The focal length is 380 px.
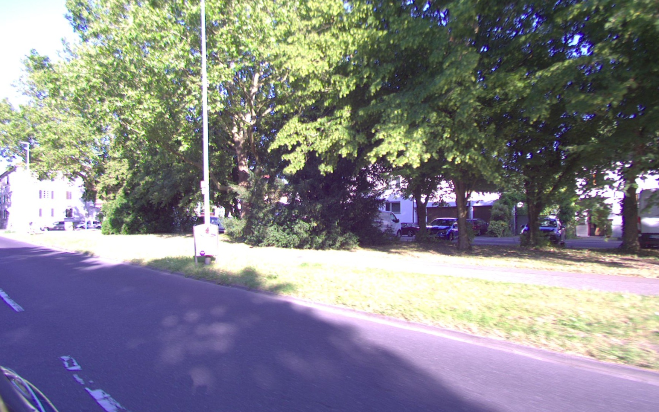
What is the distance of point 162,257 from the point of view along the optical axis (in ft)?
44.5

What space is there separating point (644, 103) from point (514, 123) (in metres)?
3.97

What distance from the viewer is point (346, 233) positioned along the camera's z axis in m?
18.0

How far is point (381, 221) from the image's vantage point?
2023 centimetres

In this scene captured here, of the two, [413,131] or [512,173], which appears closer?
[413,131]

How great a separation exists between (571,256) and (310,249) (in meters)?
10.3

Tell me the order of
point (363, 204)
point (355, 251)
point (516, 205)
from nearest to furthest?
point (355, 251) < point (363, 204) < point (516, 205)

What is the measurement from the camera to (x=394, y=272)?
9.32 m

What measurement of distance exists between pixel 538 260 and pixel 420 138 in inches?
218

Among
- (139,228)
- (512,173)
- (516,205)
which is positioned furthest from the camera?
(139,228)

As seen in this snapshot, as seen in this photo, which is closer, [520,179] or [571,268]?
[571,268]

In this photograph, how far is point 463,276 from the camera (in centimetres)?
847

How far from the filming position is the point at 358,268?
33.4 feet

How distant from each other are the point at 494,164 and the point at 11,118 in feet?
134

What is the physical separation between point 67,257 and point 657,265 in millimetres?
21740

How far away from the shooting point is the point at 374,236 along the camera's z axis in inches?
728

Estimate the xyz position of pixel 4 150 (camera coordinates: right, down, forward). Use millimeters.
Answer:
(-35289, -5862, 41256)

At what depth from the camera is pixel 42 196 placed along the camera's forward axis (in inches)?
2392

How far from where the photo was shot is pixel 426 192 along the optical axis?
2135cm

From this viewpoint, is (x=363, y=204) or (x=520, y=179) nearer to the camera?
(x=520, y=179)

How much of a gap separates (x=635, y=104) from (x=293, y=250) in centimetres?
1282

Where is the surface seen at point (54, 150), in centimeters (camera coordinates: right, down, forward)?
(-2388, -470, 3291)

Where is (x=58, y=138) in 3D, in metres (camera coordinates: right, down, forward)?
(-22.80, -5.48, 31.90)
